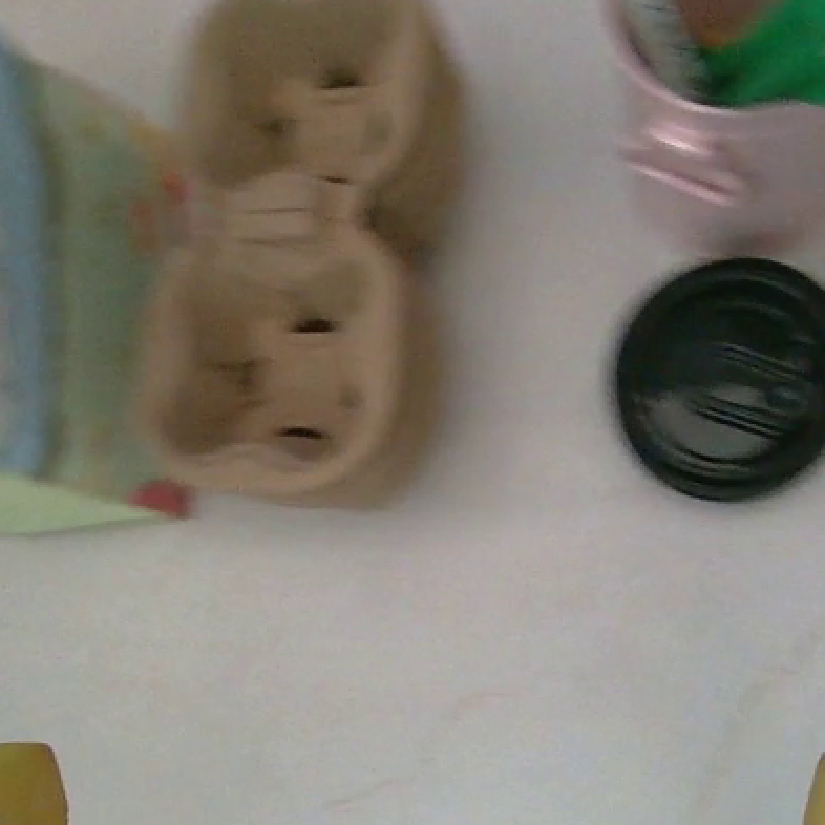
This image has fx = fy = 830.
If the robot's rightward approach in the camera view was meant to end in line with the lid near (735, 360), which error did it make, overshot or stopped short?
stopped short
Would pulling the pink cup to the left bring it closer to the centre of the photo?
yes
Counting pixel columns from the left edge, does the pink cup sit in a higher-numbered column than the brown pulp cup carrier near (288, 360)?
yes
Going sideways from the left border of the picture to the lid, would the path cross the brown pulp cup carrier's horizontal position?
yes
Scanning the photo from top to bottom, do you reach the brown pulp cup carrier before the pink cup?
no
